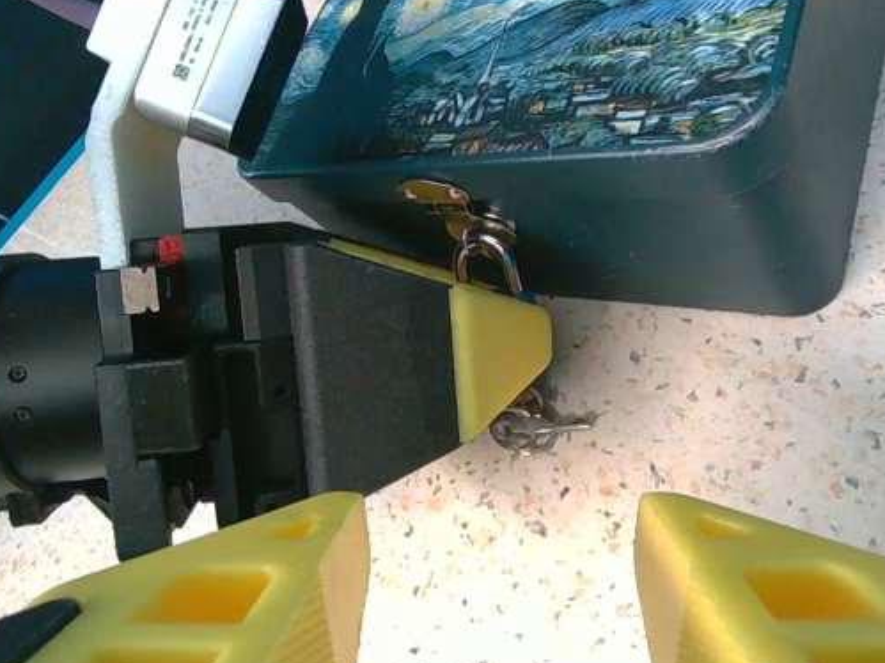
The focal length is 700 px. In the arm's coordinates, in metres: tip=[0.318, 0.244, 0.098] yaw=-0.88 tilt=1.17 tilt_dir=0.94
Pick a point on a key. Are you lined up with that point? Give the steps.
Key: at (541, 428)
Going straight down, the gripper lands at: (703, 629)
Error right in the picture ≈ -0.036 m
Error up in the picture ≈ 0.056 m
Picture right, in the arm's axes = (cos(yaw), sin(yaw)) = (cos(-0.88), sin(-0.88)) = (0.637, -0.771)
Picture up, in the arm's axes = (-sin(yaw), cos(yaw)) = (0.771, 0.637)
Move = error right * picture right + error up * picture up = -0.036 * (0.637, -0.771) + 0.056 * (0.771, 0.637) = (0.020, 0.063) m
New position = tip + move = (0.318, 0.244) + (0.020, 0.063) = (0.338, 0.307) m
Distance to move = sqrt(0.020^2 + 0.063^2) = 0.066 m
Lined up (within 0.02 m)? 0.066 >= 0.02, so no
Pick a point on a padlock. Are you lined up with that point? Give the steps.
Padlock: at (488, 263)
Going straight down, the gripper lands at: (703, 629)
Error right in the picture ≈ -0.030 m
Error up in the picture ≈ 0.087 m
Picture right, in the arm's axes = (cos(yaw), sin(yaw)) = (cos(-0.88), sin(-0.88)) = (0.637, -0.771)
Picture up, in the arm's axes = (-sin(yaw), cos(yaw)) = (0.771, 0.637)
Move = error right * picture right + error up * picture up = -0.030 * (0.637, -0.771) + 0.087 * (0.771, 0.637) = (0.048, 0.079) m
New position = tip + move = (0.318, 0.244) + (0.048, 0.079) = (0.366, 0.323) m
Distance to move = sqrt(0.048^2 + 0.079^2) = 0.092 m
Lined up (within 0.02 m)? 0.092 >= 0.02, so no
